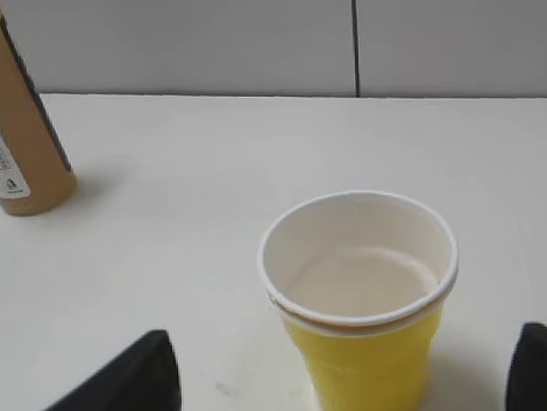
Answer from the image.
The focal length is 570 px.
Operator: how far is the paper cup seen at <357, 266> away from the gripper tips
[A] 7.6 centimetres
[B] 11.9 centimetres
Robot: B
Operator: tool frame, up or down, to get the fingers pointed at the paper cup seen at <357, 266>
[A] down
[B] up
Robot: A
